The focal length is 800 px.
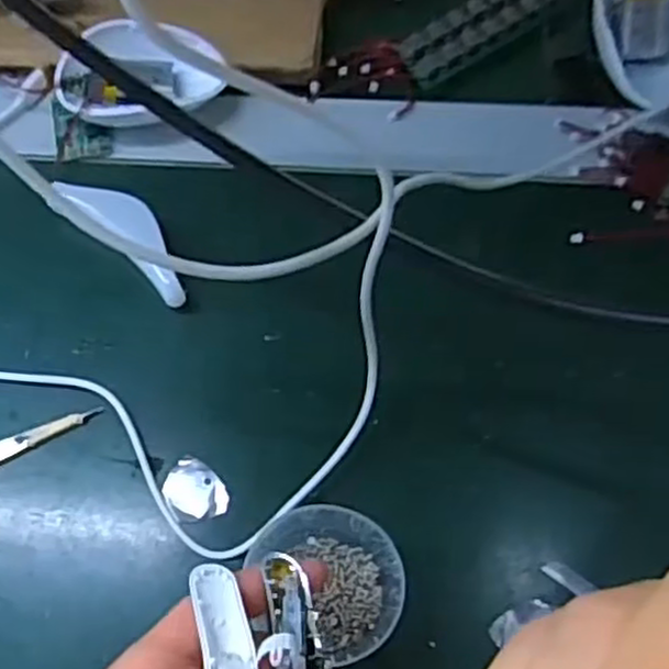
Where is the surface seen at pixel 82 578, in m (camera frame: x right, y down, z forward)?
(-0.118, 0.114, 0.350)

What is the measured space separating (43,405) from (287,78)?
21.3 centimetres

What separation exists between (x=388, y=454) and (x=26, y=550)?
0.181 m

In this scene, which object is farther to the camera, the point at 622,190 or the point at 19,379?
the point at 622,190

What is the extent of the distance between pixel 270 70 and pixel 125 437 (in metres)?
0.208

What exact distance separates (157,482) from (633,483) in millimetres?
223

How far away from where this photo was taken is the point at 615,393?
0.403 metres

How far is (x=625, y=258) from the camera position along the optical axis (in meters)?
0.426

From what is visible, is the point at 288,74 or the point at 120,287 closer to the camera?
the point at 120,287

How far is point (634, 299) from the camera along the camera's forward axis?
0.423 meters

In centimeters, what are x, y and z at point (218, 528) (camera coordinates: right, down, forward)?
(-5.5, 9.2, 36.2)

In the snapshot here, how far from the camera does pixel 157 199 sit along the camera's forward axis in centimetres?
41.4

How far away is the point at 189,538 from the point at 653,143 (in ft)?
0.949

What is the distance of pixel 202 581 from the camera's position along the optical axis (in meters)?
0.269

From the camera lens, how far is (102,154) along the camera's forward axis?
1.415 ft

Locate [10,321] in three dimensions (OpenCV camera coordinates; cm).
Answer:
(-16.5, -0.6, 39.8)

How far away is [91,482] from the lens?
36.9 centimetres

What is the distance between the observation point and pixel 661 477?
1.275 ft

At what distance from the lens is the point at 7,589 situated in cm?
34.6

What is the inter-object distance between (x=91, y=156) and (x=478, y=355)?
222mm
